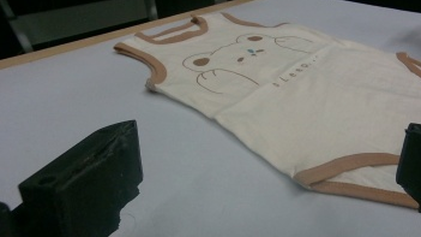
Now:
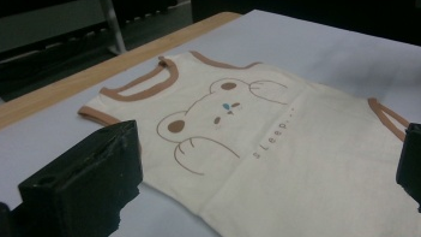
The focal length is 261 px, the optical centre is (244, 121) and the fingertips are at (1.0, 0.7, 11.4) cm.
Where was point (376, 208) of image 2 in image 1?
[395, 128]
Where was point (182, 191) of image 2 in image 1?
[200, 101]
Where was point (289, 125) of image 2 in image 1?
[311, 66]
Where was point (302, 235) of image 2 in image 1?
[315, 140]
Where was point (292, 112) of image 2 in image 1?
[315, 58]
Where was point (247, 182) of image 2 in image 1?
[264, 101]
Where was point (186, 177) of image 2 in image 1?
[205, 93]
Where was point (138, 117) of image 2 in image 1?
[167, 54]
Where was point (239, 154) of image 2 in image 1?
[258, 82]
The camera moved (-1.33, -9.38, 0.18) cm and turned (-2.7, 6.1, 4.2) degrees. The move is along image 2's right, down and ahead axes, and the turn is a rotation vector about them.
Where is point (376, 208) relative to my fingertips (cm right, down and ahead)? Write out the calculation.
Same point in image 1: (395, 128)
Lens distortion: small
Corrected for the turn = (395, 128) rotated by (2.7, -6.1, -4.2) degrees = (360, 106)
Shift in y = 106 − 208 = -102 px
Pixels from centre = 106 − 121 = -15 px
Depth = (focal length × move down − pixels from centre × move ahead) / shift = (261 × (-9.38) − (-15) × 0.18) / (-102) = (-2448.18 − (-2.7)) / (-102) = -2445.48 / (-102) = 24.0 cm
Right of the camera = (x − centre x) × depth / focal length = (376 − 244) × 24.0 / 261 = 12.1 cm
Down from the camera = (y − centre y) × depth / focal length = (208 − 121) × 24.0 / 261 = 8.0 cm
From the fingertips = (right, down, depth) − fingertips = (12.1, 8.0, 24.0) − (1.0, 0.7, 11.4) = (11.1, 7.3, 12.6) cm
If I closed now, would that point be between the fingertips? no
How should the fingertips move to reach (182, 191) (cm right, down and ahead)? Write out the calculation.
Same point in image 1: (200, 101)
Lens distortion: small
Corrected for the turn = (200, 101) rotated by (2.7, -6.1, -4.2) degrees = (169, 92)
Shift in y = 92 − 191 = -99 px
Pixels from centre = 92 − 121 = -29 px
Depth = (focal length × move down − pixels from centre × move ahead) / shift = (261 × (-9.38) − (-29) × 0.18) / (-99) = (-2448.18 − (-5.22)) / (-99) = -2442.96 / (-99) = 24.7 cm
Right of the camera = (x − centre x) × depth / focal length = (182 − 244) × 24.7 / 261 = -5.9 cm
Down from the camera = (y − centre y) × depth / focal length = (191 − 121) × 24.7 / 261 = 6.6 cm
From the fingertips = (right, down, depth) − fingertips = (-5.9, 6.6, 24.7) − (1.0, 0.7, 11.4) = (-6.9, 5.9, 13.3) cm
If I closed now, would that point be between the fingertips? no
